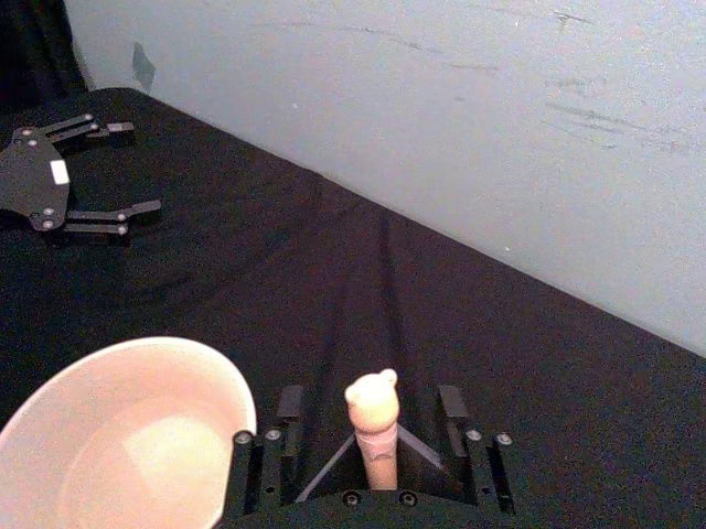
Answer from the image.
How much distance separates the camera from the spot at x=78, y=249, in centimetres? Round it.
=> Its depth is about 43 cm.
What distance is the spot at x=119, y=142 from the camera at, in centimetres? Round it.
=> Somewhere near 33 cm.
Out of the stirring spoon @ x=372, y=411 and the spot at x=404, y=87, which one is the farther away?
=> The spot at x=404, y=87 is the farther one.
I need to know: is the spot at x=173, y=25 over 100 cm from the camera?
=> No.
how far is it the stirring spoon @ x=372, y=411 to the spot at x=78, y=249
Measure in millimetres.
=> Estimated: 407 mm.
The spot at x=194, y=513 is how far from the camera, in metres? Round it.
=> 0.26 m or so.
